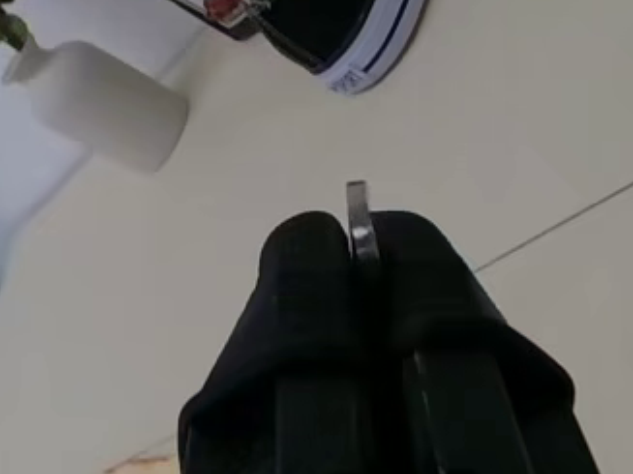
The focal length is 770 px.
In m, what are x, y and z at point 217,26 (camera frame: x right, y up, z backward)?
(-0.080, 0.171, -0.601)

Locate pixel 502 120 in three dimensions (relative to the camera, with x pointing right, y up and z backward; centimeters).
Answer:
(7.9, 5.0, -32.8)

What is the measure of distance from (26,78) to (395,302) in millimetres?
602

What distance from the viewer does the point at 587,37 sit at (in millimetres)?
308

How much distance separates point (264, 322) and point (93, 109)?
0.580m

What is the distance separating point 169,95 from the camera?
645mm

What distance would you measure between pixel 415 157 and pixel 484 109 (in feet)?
0.138

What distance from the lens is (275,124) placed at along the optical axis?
506 millimetres

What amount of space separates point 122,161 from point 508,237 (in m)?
0.440

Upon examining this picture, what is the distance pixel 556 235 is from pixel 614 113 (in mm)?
50

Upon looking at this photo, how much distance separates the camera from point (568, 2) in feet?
1.069

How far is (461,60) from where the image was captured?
370 mm

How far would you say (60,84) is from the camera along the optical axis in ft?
1.968

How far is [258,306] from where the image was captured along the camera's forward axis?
7.6 cm

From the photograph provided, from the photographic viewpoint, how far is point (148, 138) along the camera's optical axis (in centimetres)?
63.5

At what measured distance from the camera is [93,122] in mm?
619

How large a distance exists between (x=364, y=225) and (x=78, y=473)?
1.619 feet

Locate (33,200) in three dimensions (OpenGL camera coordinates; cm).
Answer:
(-36.5, 4.8, -96.4)
